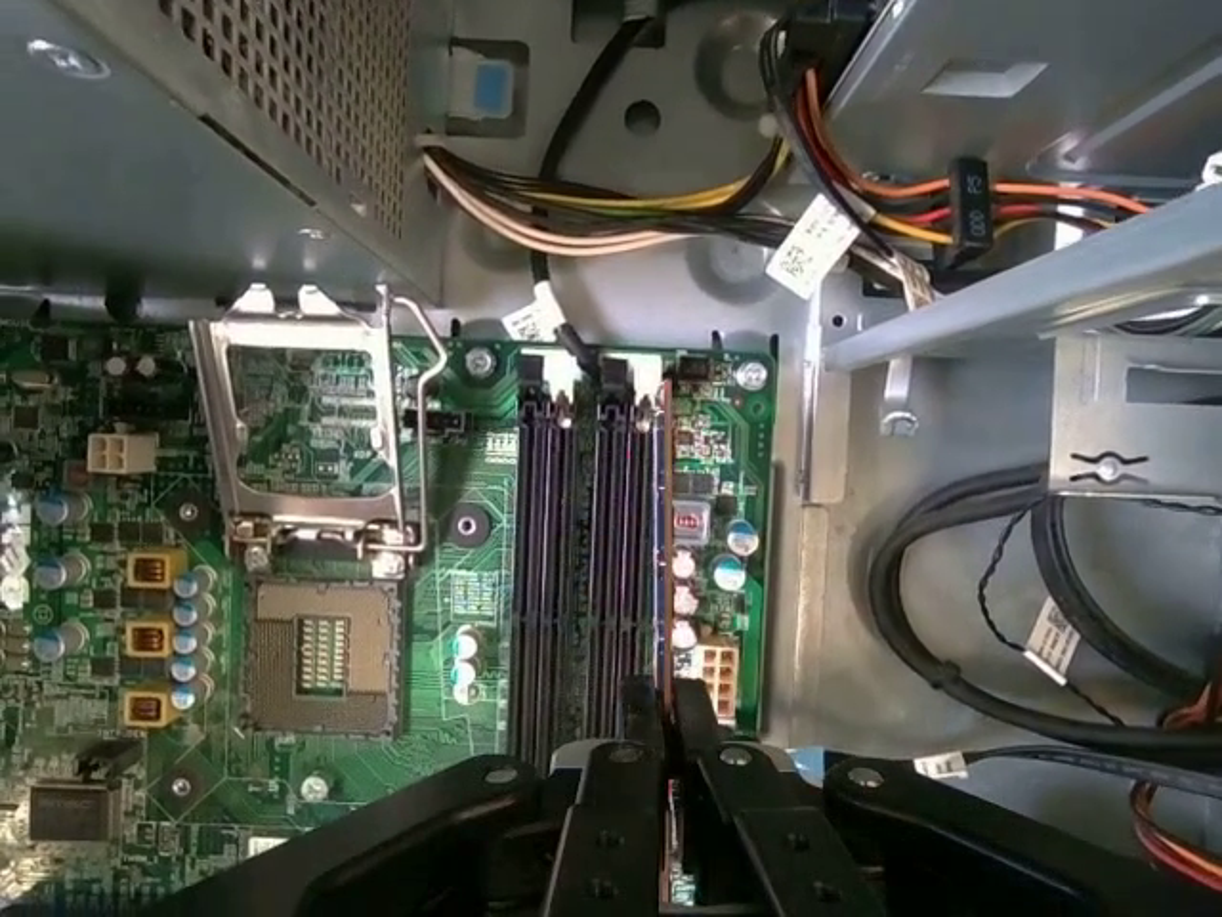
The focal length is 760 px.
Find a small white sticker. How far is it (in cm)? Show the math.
Location: (821, 237)
Edge pixels: (791, 232), (833, 262)
Span in the image = sqrt((833 - 791)^2 + (262 - 232)^2) = 52 px
Real span ≈ 1.2 cm
Distance from the camera = focal length * real span / span in the image = 760 * 1.2 / 52 = 17.5 cm
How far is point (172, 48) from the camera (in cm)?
7.8
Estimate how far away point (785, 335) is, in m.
0.210
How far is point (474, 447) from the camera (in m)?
0.200
